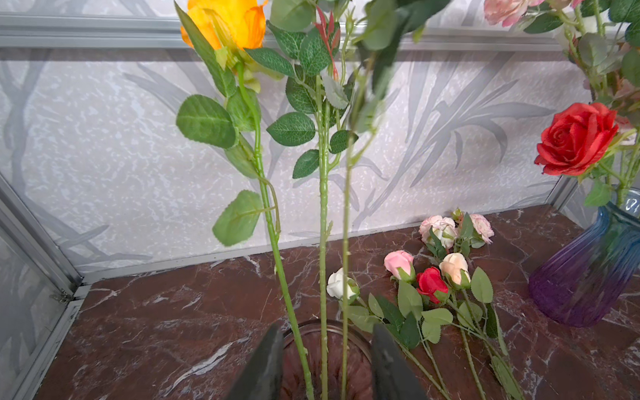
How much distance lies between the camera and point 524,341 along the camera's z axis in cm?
42.3

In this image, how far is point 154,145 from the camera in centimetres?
42.2

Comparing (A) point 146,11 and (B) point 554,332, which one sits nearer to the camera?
(A) point 146,11

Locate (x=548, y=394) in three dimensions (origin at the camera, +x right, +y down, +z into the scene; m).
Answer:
(0.333, 0.264, 0.367)

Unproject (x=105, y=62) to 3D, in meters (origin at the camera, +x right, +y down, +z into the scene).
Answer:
(-0.289, -0.174, 0.346)

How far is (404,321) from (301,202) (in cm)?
28.9

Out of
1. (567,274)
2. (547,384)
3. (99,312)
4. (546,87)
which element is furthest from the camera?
(546,87)

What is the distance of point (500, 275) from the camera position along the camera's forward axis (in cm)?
52.1

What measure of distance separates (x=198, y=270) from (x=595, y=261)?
2.251 ft

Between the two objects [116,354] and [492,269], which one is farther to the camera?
[492,269]

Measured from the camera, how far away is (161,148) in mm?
426

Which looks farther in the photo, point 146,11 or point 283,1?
point 146,11

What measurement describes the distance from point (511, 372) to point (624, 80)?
39.3 cm

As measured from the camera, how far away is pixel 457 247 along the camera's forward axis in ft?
1.82

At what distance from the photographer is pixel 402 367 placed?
2.79 inches

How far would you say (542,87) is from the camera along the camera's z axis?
52.2 cm

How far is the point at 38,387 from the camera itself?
0.37 metres

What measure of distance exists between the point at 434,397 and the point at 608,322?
36.9cm

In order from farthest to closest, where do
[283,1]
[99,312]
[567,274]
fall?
[99,312], [567,274], [283,1]

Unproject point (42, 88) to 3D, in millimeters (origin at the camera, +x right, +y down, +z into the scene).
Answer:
(-371, -141, 347)

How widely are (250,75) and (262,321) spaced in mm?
381

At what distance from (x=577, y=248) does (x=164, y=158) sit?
0.70 meters

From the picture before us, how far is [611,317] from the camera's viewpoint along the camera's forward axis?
457mm
